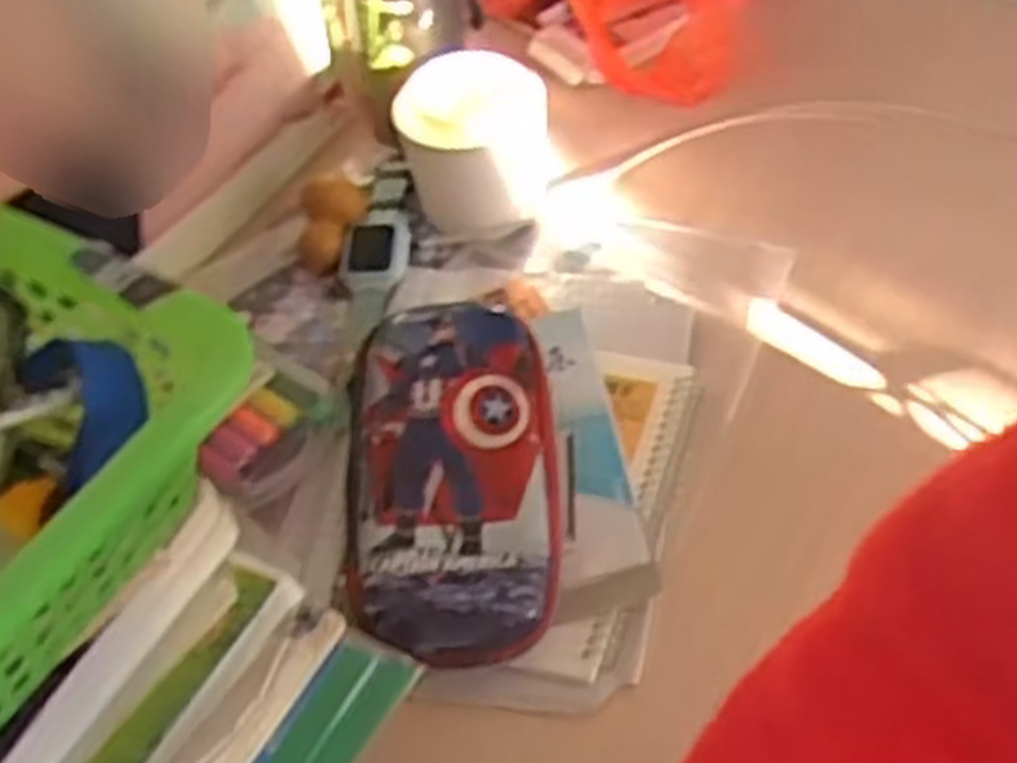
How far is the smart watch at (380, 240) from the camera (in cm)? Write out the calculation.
Opposite edges: (399, 161), (357, 340)
Physical size ≈ 12.1 cm
Size in pixels = √((399 - 357)² + (340 - 161)²) = 184 px
Focal length ≈ 1180 px
Depth = focal length × physical size / size in pixels = 1180 × 12.1 / 184 = 77.6 cm
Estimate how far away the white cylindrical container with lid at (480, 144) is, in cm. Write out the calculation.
Opposite edges: (470, 48), (470, 242)
Physical size ≈ 12.5 cm
Size in pixels = 242 - 48 = 194 px
Depth = focal length × physical size / size in pixels = 1180 × 12.5 / 194 = 76.0 cm
